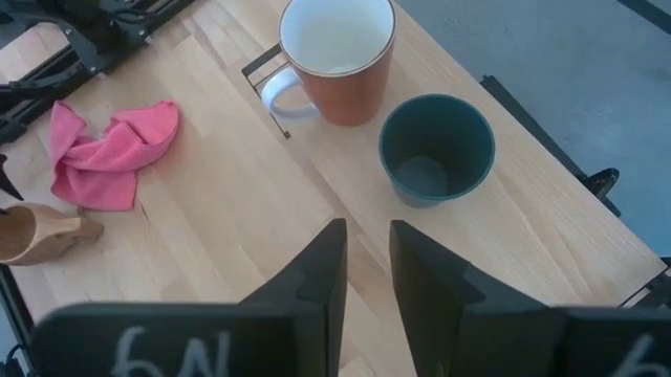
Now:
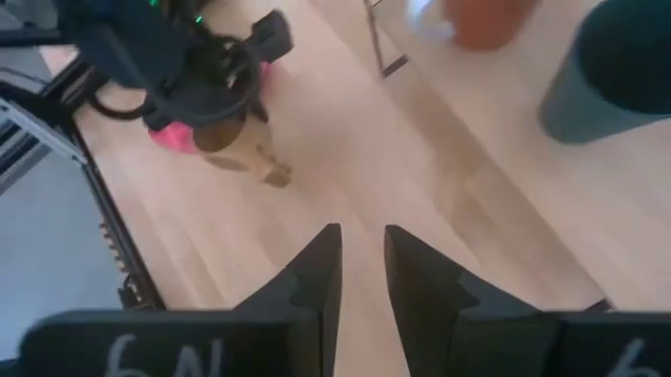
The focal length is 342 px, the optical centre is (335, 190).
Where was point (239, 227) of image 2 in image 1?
[143, 284]
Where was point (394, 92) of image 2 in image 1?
[294, 153]
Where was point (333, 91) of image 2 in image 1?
[241, 150]
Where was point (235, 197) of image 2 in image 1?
[141, 253]
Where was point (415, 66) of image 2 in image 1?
[295, 137]
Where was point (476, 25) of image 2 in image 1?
[335, 108]
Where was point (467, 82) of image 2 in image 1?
[337, 152]
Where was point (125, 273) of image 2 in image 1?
[10, 341]
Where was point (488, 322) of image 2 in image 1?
on the gripper
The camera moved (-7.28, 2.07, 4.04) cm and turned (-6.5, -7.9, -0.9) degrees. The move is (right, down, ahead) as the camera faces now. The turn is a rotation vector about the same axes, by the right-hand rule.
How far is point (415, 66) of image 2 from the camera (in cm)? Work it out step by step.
Same point in image 1: (295, 137)
Lens distortion: small
With the camera's turn undone = (295, 137) rotated by (6.5, 7.9, 0.9) degrees = (343, 97)
Parallax in x = 343 − 415 = -72 px
Pixels from centre = 343 − 335 = 8 px
Depth = (focal length × move right − pixels from centre × move ahead) ÷ parallax = (342 × (-7.28) − 8 × 4.04) ÷ (-72) = (-2489.76 − 32.32) ÷ (-72) = -2522.08 ÷ (-72) = 35.0 cm
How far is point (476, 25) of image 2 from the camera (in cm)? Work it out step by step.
Same point in image 1: (335, 108)
Lens distortion: small
With the camera's turn undone = (335, 108) rotated by (6.5, 7.9, 0.9) degrees = (385, 65)
Parallax in x = 385 − 476 = -91 px
Pixels from centre = 385 − 335 = 50 px
Depth = (focal length × move right − pixels from centre × move ahead) ÷ parallax = (342 × (-7.28) − 50 × 4.04) ÷ (-91) = (-2489.76 − 202) ÷ (-91) = -2691.76 ÷ (-91) = 29.6 cm
